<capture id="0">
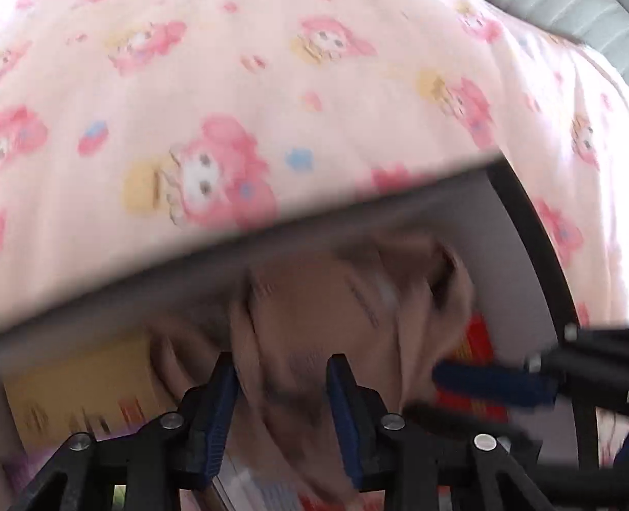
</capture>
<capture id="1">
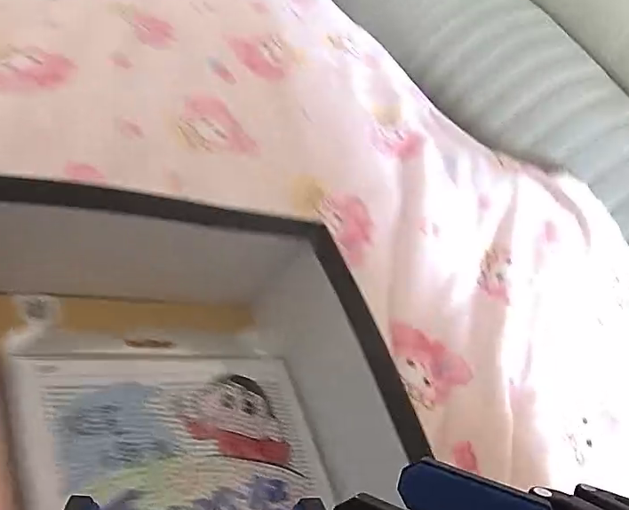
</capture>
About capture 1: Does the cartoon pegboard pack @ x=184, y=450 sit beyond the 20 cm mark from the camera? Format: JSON {"value": true}
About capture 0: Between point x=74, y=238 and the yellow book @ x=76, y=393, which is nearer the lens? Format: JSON {"value": "yellow book @ x=76, y=393"}
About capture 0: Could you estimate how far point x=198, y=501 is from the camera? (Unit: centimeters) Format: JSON {"value_cm": 9.1}
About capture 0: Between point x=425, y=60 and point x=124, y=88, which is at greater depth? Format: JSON {"value": "point x=425, y=60"}
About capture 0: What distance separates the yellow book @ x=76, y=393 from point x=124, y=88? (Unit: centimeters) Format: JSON {"value_cm": 19.9}
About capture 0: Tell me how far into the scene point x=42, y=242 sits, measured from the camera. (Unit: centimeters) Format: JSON {"value_cm": 12.4}
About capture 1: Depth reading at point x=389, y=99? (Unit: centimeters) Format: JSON {"value_cm": 72.1}
